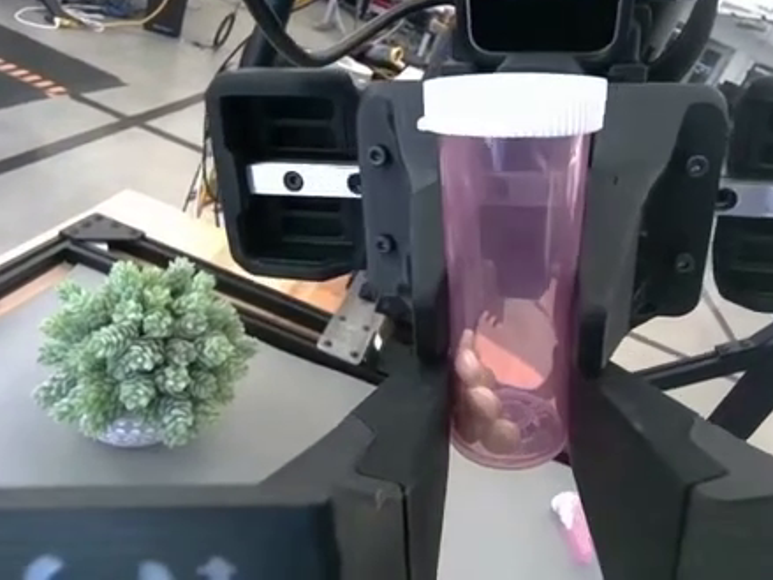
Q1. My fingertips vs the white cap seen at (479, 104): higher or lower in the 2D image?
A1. lower

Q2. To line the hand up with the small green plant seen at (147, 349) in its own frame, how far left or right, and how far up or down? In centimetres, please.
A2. left by 21.9 cm, then down by 12.7 cm

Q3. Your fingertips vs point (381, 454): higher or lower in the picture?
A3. higher

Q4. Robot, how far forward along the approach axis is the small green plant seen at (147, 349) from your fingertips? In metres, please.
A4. about 0.243 m

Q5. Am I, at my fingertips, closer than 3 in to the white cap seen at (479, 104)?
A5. yes

